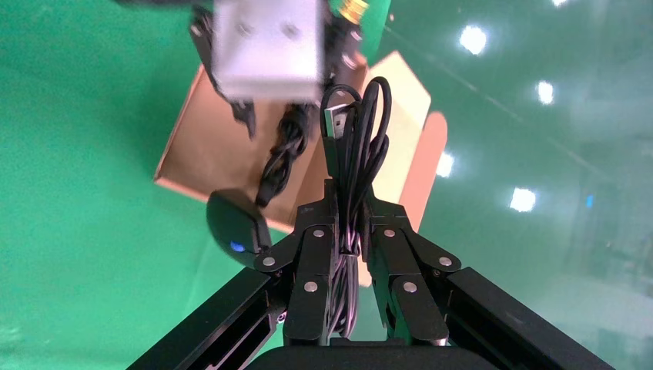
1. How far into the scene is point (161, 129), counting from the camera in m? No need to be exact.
approximately 0.36 metres
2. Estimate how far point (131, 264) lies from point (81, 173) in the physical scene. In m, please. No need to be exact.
approximately 0.10 metres
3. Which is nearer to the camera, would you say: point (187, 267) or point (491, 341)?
point (491, 341)
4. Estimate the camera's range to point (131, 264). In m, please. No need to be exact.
approximately 0.35 metres
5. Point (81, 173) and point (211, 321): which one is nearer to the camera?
point (211, 321)
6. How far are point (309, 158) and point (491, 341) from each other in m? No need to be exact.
approximately 0.38 metres
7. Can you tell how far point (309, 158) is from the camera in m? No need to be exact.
approximately 0.45 metres
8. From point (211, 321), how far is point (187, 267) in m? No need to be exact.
approximately 0.34 metres
